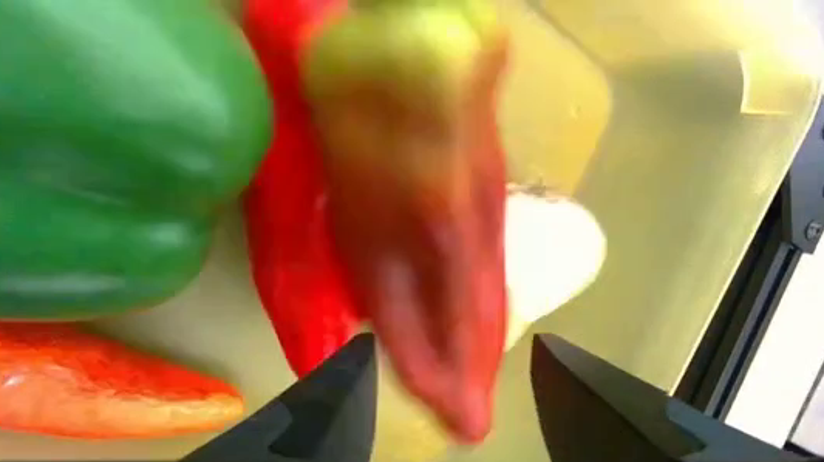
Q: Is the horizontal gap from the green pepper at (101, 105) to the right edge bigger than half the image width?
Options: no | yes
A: yes
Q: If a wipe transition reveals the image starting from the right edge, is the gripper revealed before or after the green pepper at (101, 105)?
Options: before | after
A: before
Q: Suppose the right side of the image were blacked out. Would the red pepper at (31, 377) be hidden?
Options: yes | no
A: no
